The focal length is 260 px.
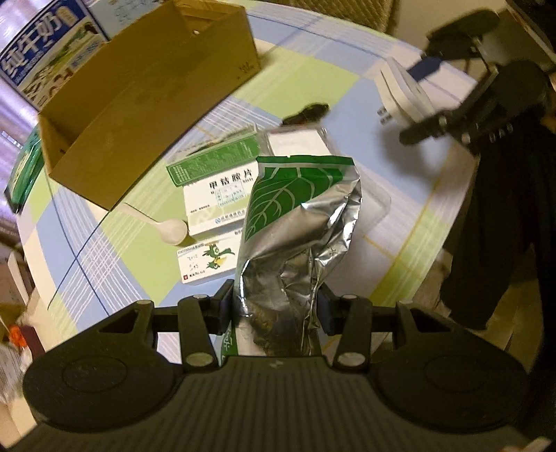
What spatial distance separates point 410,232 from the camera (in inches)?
10.44

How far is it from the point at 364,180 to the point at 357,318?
0.779 feet

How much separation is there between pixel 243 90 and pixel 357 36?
0.832 feet

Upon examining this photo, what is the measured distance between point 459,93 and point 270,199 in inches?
16.30

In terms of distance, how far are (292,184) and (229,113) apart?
26.9 cm

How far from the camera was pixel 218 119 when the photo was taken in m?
0.360

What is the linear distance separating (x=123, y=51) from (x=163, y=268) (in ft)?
1.346

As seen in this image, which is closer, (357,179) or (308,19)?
(357,179)

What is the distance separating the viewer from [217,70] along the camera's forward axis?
1.076ft

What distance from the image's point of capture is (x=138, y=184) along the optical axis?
1.133ft

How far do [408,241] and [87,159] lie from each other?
387 mm

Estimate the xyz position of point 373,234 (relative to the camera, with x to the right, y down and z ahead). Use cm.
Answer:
(10.6, 1.4, 27.1)

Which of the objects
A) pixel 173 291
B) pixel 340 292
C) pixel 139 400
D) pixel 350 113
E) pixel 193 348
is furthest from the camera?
pixel 350 113

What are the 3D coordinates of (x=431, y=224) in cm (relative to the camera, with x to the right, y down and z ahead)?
(18.0, 0.2, 26.4)

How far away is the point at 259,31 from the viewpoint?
1.401 feet

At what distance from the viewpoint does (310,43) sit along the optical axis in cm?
39.1

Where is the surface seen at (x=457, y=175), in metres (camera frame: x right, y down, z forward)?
(0.236, -0.062, 0.276)

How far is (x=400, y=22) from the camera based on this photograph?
2.134 feet

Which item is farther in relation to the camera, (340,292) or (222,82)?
(222,82)

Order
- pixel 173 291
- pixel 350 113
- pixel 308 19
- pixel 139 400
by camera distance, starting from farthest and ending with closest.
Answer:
pixel 308 19, pixel 350 113, pixel 173 291, pixel 139 400

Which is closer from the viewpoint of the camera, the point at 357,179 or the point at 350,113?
the point at 357,179

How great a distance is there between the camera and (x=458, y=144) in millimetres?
289

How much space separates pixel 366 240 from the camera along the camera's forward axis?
27.1 cm
